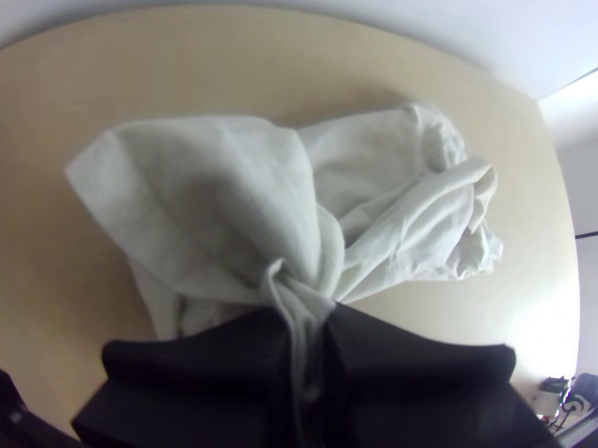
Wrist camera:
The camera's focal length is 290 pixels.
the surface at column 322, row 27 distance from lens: 30.7 cm.
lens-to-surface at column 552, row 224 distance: 42.3 cm.
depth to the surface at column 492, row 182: 27.3 cm.
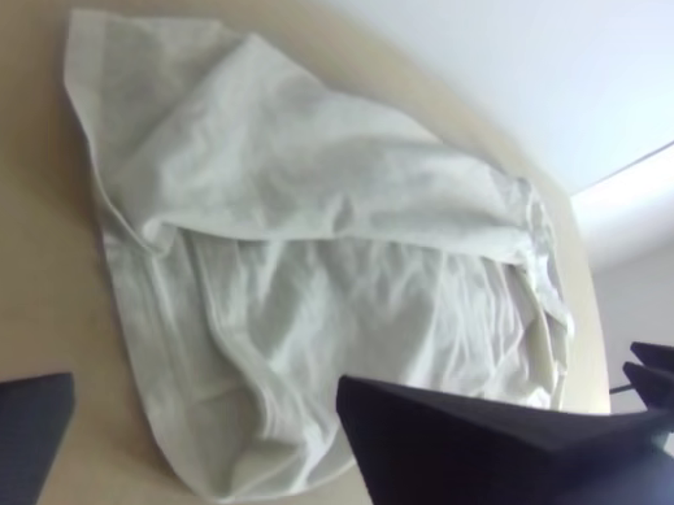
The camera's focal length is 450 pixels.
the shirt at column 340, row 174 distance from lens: 29.2 cm.
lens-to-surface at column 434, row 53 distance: 65.4 cm.
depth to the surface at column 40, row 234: 16.8 cm.
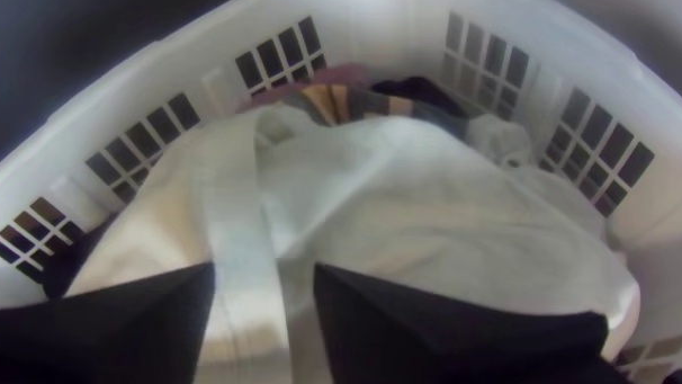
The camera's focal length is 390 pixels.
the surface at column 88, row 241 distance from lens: 28.8 cm.
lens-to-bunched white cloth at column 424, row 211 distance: 16.9 cm.
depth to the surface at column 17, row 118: 58.7 cm.
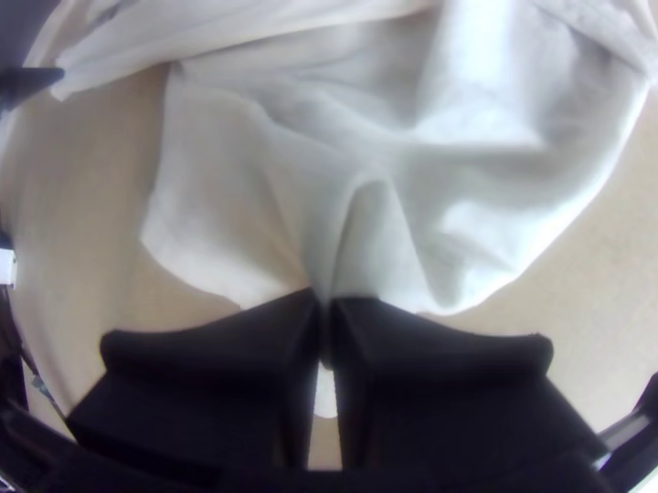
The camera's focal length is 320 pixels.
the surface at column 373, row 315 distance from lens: 7.3 cm.
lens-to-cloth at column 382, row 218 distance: 10.7 cm.
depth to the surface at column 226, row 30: 13.7 cm.
